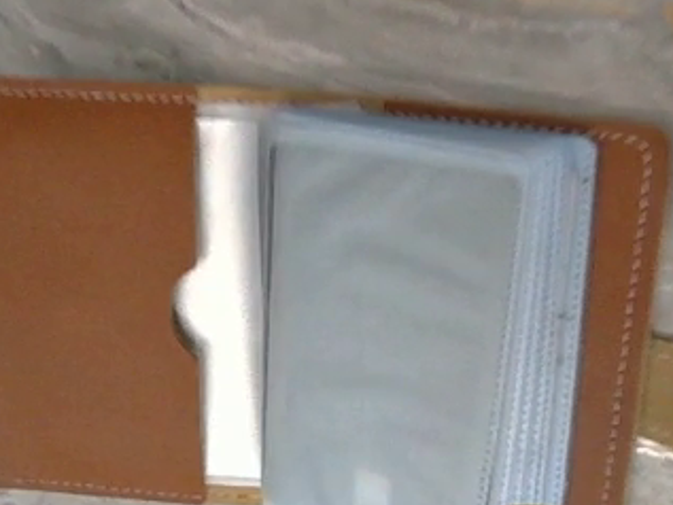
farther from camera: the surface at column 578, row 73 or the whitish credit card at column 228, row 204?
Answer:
the whitish credit card at column 228, row 204
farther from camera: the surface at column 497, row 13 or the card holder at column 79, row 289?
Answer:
the card holder at column 79, row 289
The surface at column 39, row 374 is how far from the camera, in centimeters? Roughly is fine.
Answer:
~20 centimeters
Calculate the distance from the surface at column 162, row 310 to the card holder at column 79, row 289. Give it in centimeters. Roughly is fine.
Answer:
~2 centimeters
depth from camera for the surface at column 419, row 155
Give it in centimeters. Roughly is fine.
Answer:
~16 centimeters
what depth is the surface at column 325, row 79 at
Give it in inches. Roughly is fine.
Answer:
~7 inches
